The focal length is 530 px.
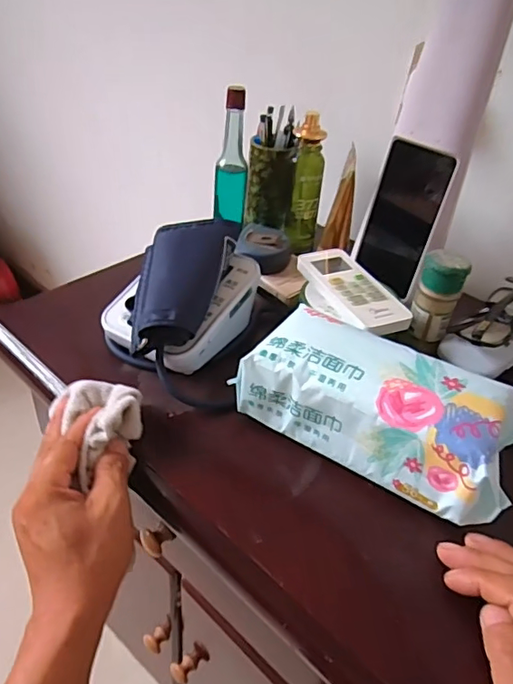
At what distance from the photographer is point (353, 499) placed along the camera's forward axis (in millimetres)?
399

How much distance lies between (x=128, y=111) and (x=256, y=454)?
851mm

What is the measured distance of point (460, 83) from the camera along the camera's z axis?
43.7cm

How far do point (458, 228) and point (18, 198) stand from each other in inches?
47.80

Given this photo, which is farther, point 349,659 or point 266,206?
point 266,206

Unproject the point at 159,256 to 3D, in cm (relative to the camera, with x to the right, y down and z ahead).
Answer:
(-8.9, -7.9, 48.5)

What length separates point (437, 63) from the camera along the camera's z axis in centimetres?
44.2

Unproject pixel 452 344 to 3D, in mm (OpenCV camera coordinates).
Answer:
(187, 2, 505)

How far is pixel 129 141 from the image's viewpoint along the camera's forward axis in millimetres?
1063

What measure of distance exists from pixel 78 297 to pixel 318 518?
0.358m

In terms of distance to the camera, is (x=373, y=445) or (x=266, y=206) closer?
(x=373, y=445)

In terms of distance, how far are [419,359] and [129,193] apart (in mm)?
891

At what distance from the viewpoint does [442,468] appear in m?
0.362

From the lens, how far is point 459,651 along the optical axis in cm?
32.0

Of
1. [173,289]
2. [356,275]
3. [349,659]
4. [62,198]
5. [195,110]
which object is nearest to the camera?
[349,659]

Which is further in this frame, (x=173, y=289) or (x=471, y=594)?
(x=173, y=289)

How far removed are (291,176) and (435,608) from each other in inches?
18.54

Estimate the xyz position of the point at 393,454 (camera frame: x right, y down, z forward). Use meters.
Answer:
(0.098, 0.080, 0.379)

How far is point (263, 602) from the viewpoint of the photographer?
349mm

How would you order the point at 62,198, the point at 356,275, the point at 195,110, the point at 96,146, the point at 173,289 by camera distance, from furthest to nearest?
the point at 62,198 → the point at 96,146 → the point at 195,110 → the point at 356,275 → the point at 173,289

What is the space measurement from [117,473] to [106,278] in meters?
0.304

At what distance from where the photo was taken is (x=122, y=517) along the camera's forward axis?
0.363 metres

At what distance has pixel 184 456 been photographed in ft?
1.379
